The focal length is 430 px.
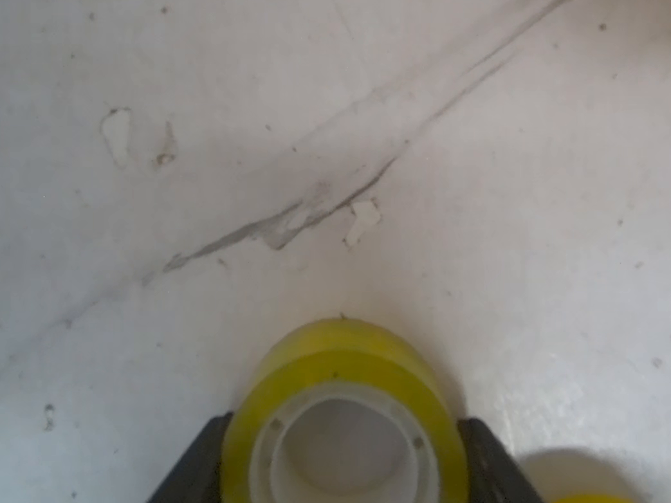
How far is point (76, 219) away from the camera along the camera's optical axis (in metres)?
0.097

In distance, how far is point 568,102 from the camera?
0.087 meters

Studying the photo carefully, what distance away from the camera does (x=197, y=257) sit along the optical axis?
97 mm

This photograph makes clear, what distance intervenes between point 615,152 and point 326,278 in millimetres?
67

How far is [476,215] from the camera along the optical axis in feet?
0.304

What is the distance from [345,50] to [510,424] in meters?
0.085

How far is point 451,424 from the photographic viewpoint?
0.082 m

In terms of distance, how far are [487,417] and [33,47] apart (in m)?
0.125

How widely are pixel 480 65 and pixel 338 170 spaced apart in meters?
0.036

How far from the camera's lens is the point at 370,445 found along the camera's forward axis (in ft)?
0.334

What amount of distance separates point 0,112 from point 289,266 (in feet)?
0.229

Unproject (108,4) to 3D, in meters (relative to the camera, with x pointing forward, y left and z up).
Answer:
(0.088, 0.048, 0.049)

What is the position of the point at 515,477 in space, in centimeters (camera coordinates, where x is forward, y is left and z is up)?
(8.0, -3.2, -3.7)

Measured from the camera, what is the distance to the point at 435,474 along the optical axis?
0.273 feet

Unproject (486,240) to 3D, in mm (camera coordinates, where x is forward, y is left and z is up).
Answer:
(94, -33, 2)

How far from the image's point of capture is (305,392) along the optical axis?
0.265 feet

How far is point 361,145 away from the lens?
91 mm

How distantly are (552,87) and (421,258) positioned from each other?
0.144ft
